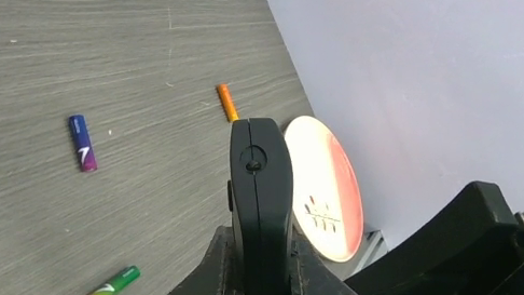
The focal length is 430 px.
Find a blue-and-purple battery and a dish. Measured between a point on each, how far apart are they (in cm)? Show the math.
Blue-and-purple battery: pixel (84, 142), depth ≈ 31.5 cm
Dish: pixel (331, 184), depth ≈ 62.1 cm
Gap in the image plane ≈ 22.6 cm
Depth gap = 62.1 − 31.5 = 30.6 cm
Straight-line distance = √(gap in the image plane² + depth gap²) = √(22.6² + 30.6²) = 38.0 cm
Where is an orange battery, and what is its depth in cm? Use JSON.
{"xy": [226, 102], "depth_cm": 47.3}
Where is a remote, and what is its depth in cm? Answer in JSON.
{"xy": [260, 231], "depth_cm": 9.2}
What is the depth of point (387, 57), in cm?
62.5
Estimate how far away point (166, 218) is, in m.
0.369
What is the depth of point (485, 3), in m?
0.550
